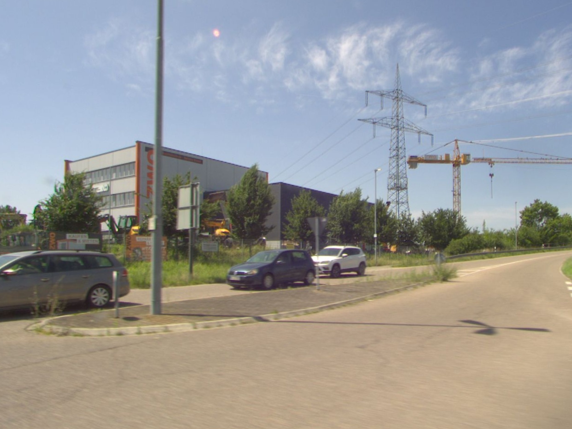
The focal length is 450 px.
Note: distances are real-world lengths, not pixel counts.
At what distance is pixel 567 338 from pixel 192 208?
1572cm

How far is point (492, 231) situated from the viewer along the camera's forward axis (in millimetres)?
69185

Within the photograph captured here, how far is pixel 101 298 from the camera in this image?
11992 millimetres

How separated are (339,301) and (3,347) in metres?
7.87

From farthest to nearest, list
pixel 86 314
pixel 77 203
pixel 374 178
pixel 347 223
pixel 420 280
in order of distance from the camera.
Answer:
1. pixel 347 223
2. pixel 374 178
3. pixel 77 203
4. pixel 420 280
5. pixel 86 314

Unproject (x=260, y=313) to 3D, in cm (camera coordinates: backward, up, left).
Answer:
(-1006, -213, 54)

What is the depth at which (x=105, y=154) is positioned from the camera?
6232cm

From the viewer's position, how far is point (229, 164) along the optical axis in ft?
222

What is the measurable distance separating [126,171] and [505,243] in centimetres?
5641

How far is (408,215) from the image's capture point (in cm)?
6276

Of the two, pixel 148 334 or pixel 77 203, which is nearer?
pixel 148 334

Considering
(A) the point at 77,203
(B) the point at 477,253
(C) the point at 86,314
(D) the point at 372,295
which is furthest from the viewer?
(B) the point at 477,253

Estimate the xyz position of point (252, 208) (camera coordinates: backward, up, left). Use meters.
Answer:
(-39.54, 0.48, 2.84)

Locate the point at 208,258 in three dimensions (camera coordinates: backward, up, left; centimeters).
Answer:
(-3875, -358, 645)

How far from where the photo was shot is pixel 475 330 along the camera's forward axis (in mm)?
8780

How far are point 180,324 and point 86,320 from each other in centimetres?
198

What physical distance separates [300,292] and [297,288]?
135 centimetres

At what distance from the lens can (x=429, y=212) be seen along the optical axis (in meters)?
68.7

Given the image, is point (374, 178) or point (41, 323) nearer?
point (41, 323)

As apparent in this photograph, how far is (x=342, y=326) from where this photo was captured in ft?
30.1

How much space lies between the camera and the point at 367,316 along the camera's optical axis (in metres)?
10.5

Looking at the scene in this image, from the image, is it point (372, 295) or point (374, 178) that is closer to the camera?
point (372, 295)

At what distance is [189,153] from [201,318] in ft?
180
